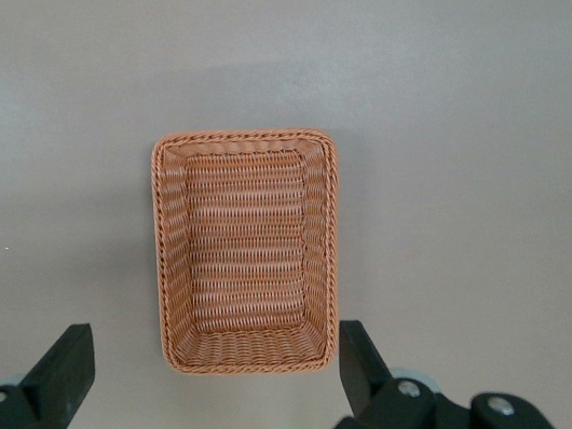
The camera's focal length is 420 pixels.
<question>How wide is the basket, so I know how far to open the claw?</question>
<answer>24.1 centimetres</answer>
